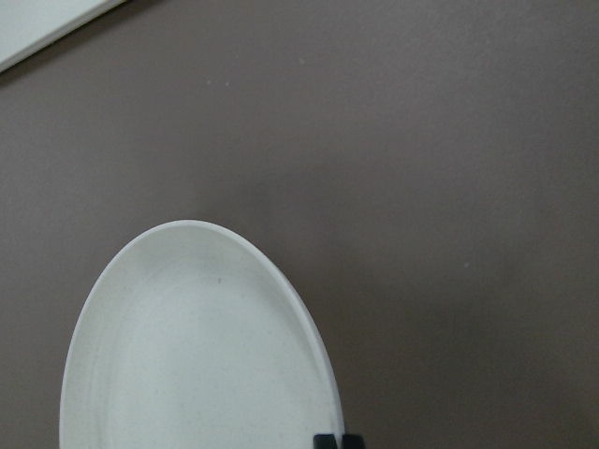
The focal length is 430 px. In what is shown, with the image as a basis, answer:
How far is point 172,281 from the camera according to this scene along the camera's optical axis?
0.24 metres

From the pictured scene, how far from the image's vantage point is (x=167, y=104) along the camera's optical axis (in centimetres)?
29.5

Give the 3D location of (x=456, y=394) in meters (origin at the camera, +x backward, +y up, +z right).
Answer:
(-0.204, -0.081, 0.073)

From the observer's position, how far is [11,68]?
0.36 meters

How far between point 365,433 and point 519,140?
0.535 ft

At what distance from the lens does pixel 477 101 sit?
0.731 ft

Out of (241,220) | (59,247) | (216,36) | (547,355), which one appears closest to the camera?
(547,355)

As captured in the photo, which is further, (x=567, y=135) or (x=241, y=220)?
(x=241, y=220)

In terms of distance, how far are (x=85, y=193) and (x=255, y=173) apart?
13.4 cm

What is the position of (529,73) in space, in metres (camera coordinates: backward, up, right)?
(-0.215, 0.075, 0.114)

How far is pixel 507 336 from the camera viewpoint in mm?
200

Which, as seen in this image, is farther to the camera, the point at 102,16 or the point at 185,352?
the point at 102,16

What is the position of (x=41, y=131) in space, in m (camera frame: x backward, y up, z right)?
(-0.335, 0.071, -0.201)

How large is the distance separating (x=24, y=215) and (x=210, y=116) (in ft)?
0.55

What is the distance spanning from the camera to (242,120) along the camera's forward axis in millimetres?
272

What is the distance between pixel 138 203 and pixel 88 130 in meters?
0.08

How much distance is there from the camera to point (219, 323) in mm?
228

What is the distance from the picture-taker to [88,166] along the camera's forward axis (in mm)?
312

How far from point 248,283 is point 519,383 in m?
0.14

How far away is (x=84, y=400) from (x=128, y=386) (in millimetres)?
28

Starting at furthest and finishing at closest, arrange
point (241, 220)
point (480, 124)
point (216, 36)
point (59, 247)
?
1. point (59, 247)
2. point (216, 36)
3. point (241, 220)
4. point (480, 124)

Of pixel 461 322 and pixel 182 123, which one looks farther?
pixel 182 123

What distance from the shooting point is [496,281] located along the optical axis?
205 millimetres
